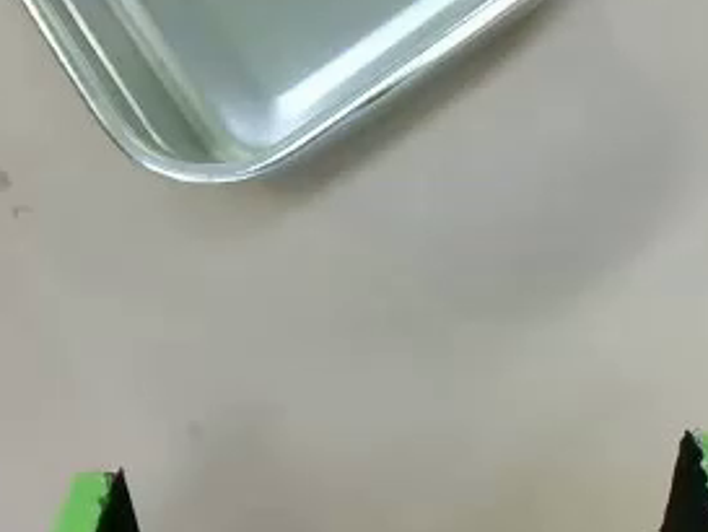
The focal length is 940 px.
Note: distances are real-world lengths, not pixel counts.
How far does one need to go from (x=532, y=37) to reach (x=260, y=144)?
0.249ft

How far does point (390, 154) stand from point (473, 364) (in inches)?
2.26

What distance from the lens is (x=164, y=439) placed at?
24.5cm

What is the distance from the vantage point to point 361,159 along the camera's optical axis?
240 mm

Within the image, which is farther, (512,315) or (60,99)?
(60,99)

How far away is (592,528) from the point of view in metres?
0.227

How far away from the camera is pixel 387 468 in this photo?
23.6 cm

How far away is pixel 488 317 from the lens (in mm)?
234

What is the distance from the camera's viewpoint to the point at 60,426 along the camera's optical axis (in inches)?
9.82

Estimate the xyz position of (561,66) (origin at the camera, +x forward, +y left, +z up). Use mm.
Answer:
(234, -53, 51)

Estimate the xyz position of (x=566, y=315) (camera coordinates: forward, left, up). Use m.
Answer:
(0.231, -0.053, -0.012)

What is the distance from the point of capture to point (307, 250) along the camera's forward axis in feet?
0.792

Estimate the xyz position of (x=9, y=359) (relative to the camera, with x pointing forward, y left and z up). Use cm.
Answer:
(25.3, 9.7, -2.7)

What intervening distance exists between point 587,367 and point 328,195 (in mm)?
79

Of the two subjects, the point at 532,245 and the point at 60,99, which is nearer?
the point at 532,245

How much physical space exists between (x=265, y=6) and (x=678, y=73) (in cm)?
11.0

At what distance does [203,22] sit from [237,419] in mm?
106

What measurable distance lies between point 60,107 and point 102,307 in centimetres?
5.8

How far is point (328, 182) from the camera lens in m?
0.241

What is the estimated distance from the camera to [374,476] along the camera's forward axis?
236 millimetres
